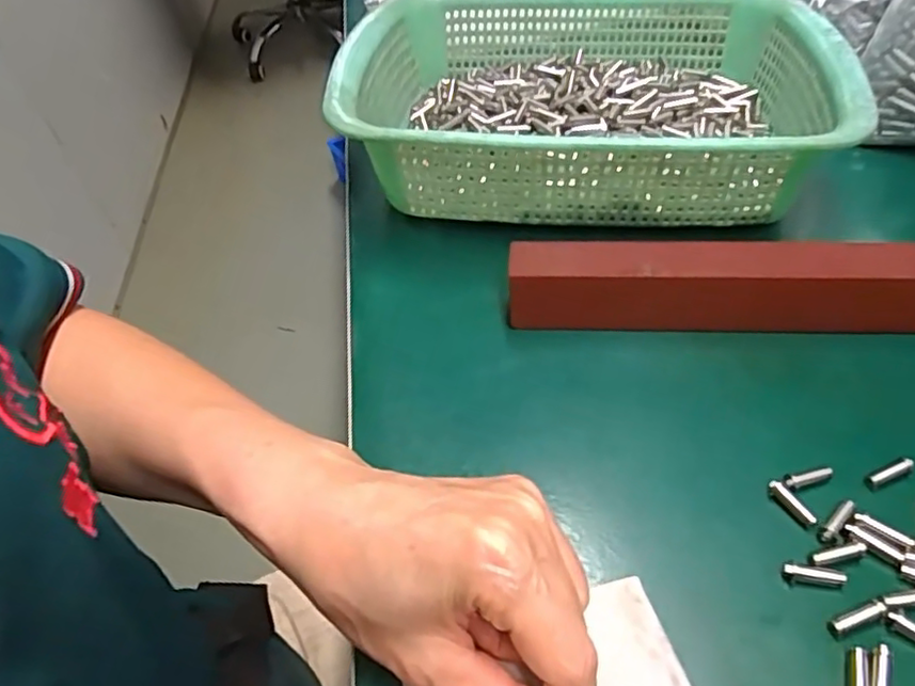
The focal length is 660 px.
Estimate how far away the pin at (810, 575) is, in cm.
24.2
